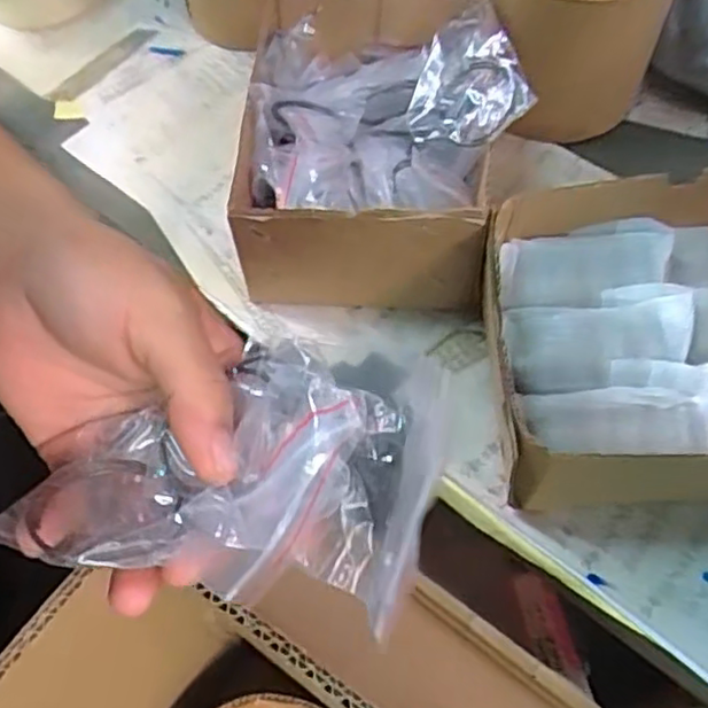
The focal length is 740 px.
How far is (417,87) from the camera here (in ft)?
1.44

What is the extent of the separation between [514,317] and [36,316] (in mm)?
274

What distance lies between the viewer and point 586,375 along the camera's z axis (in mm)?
409

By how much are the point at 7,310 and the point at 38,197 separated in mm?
40

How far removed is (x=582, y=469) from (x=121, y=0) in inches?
21.67

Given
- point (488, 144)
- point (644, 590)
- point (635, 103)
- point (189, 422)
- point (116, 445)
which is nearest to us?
point (189, 422)

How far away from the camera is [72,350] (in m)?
0.24

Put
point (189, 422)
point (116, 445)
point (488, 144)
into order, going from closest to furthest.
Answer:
1. point (189, 422)
2. point (116, 445)
3. point (488, 144)

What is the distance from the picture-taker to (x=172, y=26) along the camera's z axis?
2.045 ft

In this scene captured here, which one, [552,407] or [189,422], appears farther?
[552,407]

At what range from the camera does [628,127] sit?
55.1 centimetres

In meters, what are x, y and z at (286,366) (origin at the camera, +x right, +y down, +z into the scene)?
(-0.021, 0.004, 0.232)

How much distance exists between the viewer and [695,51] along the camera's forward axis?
0.53 metres

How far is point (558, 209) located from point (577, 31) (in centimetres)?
13.9

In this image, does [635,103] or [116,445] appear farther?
[635,103]

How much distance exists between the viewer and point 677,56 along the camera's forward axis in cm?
53.7

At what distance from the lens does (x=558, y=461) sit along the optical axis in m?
0.35

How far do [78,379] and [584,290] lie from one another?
292 millimetres

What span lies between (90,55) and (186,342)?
0.49 metres

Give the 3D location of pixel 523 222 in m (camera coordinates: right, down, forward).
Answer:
(0.095, -0.074, 0.428)

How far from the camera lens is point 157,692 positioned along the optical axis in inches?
15.85

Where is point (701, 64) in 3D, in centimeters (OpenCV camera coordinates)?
(23.5, -19.5, 52.5)

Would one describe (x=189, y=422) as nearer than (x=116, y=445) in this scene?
Yes
